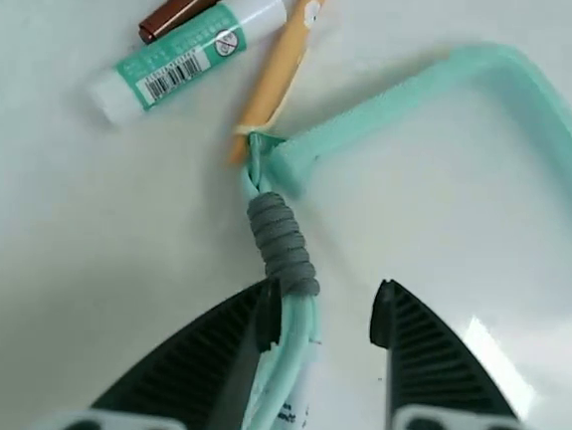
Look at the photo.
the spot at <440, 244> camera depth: 0.19 m
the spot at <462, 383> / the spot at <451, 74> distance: 0.15 m
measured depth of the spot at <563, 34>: 0.22 m
